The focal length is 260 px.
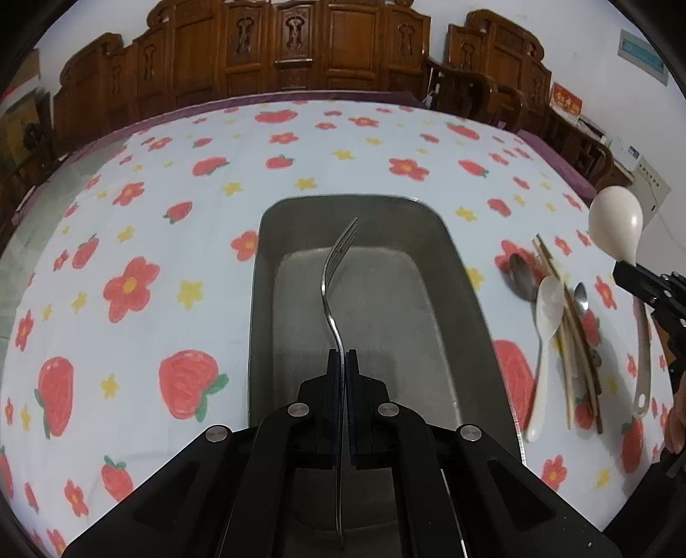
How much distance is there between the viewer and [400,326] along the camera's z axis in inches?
7.21

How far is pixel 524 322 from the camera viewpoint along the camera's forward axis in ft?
0.64

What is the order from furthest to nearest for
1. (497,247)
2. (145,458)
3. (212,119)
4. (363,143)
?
(212,119) > (363,143) > (497,247) > (145,458)

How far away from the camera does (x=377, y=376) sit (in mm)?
161

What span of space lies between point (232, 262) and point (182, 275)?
0.153 feet

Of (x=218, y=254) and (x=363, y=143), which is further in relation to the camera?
(x=363, y=143)

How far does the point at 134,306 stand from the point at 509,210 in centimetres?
43.4

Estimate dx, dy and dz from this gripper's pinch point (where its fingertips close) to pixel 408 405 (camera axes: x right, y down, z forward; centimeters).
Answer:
(4.2, 3.7, 2.2)

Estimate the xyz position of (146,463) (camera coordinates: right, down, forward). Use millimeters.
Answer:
(-131, 114, 111)

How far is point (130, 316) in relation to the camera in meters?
0.17

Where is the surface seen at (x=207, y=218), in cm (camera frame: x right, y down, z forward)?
(-13.6, -7.4, 23.4)

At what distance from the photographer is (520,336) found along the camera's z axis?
18.7 centimetres

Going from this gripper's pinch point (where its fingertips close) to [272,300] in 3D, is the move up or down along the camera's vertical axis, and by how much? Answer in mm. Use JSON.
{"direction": "up", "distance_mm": 29}

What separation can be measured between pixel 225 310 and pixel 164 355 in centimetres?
5.9

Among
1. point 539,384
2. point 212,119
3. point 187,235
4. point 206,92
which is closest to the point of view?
point 539,384

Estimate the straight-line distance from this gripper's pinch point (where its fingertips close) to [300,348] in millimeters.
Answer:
46

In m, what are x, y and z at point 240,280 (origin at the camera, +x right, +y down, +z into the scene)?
(-0.080, -0.009, 0.196)

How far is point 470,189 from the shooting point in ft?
0.99

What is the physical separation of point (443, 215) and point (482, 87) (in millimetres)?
663

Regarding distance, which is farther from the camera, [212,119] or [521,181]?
[212,119]

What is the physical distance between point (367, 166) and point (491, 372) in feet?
0.90

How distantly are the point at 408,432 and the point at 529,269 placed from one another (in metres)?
0.22

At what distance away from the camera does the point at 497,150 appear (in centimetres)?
41.8

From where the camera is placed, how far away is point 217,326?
0.569 ft

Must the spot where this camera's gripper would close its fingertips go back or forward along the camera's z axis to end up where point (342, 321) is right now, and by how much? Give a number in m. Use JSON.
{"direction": "forward", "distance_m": 0.050}

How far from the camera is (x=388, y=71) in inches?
33.61
